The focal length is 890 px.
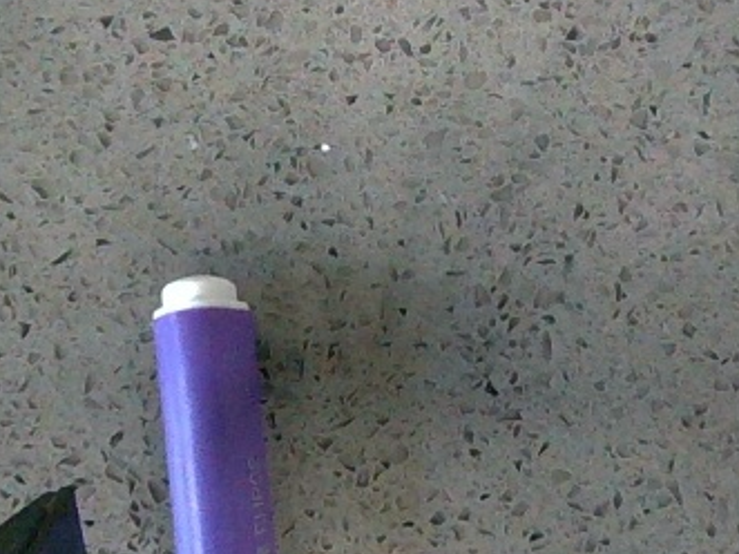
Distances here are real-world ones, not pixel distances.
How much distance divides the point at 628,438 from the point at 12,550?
0.101 m

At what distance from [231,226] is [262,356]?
2.3cm

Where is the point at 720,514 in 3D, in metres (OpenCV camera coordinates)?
(0.058, 0.039, 0.145)

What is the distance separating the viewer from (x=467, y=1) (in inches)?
6.44

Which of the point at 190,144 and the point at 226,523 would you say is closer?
the point at 226,523

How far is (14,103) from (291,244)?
0.182ft

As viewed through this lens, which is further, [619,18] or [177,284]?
[619,18]

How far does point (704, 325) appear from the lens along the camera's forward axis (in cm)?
15.2

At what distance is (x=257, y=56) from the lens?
16.1cm

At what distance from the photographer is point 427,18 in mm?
163

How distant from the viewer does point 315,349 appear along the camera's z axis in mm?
150

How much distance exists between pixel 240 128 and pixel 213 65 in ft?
0.042

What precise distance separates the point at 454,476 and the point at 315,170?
57 millimetres

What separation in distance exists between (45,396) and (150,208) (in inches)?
1.43

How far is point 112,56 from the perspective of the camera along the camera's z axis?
0.160m

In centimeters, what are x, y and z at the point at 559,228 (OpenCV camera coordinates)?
(3.3, -0.8, 15.5)

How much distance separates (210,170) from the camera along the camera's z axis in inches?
6.14

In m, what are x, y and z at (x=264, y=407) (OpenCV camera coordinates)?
(-0.018, 0.022, 0.147)

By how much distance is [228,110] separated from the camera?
15.8cm

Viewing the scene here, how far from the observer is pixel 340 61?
6.33 inches

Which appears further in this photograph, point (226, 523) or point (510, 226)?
point (510, 226)
